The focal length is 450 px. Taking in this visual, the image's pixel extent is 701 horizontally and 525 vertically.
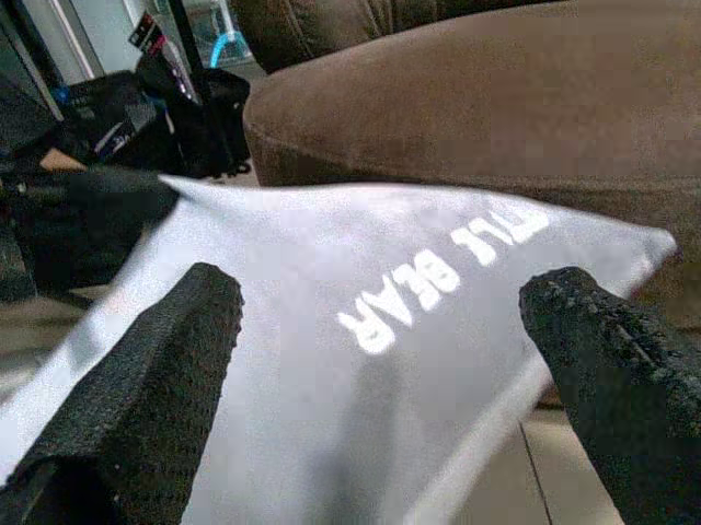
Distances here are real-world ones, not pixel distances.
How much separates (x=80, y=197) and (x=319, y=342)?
0.15 m

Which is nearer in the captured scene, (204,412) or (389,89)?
(204,412)

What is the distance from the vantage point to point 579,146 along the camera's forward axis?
0.33 metres

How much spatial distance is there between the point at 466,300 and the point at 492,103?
0.687 ft

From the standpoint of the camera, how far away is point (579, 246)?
241 millimetres

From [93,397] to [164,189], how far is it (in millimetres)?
213

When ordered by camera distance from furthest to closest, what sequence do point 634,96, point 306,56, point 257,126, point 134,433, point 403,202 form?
point 306,56 > point 257,126 > point 634,96 > point 403,202 > point 134,433

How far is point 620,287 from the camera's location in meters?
0.23

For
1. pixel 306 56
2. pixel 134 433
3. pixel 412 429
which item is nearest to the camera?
pixel 134 433

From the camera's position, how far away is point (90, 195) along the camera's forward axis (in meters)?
0.24

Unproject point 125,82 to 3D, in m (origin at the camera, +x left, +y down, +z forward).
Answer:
(0.578, -0.469, 1.167)

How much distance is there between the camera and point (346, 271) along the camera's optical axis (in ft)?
0.77

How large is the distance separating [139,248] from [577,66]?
36.7cm

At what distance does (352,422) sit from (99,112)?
1.33 meters

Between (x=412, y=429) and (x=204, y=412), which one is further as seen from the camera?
(x=412, y=429)

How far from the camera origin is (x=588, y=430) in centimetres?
8.2

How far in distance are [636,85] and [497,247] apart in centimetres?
21.1

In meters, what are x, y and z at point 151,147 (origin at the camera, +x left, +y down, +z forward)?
(0.465, -0.273, 1.065)

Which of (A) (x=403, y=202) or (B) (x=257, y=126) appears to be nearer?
(A) (x=403, y=202)

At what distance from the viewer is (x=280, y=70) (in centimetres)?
60.8

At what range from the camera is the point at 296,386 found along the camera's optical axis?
0.18m

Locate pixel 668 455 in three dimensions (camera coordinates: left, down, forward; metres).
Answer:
(-0.046, 0.028, 0.063)

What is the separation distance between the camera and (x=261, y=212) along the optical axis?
25.5cm
